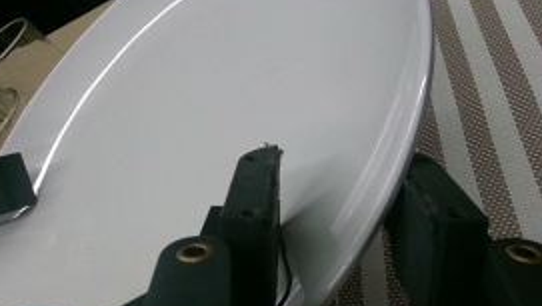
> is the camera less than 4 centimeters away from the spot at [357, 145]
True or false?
false
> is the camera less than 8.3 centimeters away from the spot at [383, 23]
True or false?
false
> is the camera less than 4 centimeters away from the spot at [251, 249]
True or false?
false
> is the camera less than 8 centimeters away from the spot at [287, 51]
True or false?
false
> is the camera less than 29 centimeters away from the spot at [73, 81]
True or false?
true
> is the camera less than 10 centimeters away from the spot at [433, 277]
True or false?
true
